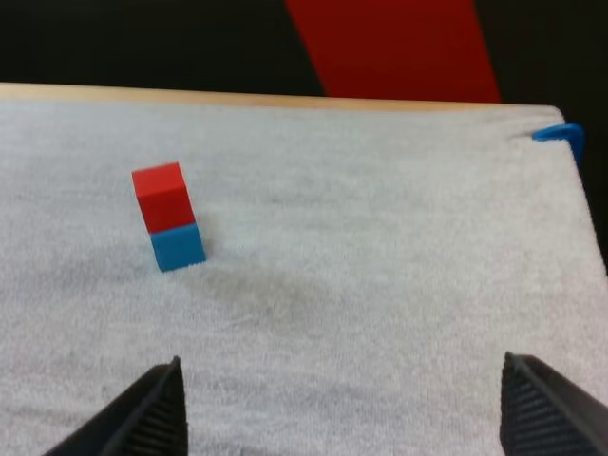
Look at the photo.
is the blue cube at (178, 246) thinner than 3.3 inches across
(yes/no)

Yes.

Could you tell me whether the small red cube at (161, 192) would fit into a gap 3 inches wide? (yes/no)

Yes.

